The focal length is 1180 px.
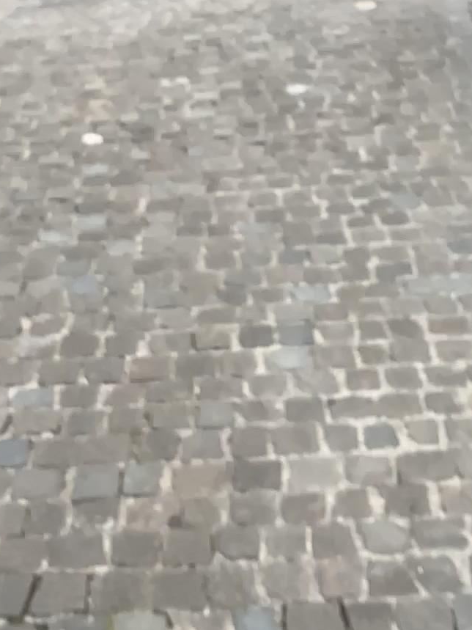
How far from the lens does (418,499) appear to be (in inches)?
87.7

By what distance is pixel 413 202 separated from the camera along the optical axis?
342cm

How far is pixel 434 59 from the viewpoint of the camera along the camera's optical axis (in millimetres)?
4640

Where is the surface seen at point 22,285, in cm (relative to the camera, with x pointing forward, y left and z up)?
(307, 55, 8)

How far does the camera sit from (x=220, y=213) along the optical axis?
3404 millimetres

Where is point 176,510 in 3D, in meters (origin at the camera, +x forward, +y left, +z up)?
(2.22, 0.11, -0.35)

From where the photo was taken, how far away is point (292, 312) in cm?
287

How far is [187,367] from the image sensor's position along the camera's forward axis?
2.67 metres

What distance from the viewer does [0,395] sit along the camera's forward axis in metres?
2.59

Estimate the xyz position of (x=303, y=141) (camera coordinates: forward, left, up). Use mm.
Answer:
(3881, -223, 571)

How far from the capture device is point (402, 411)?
248 centimetres

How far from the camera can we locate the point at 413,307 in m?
2.87
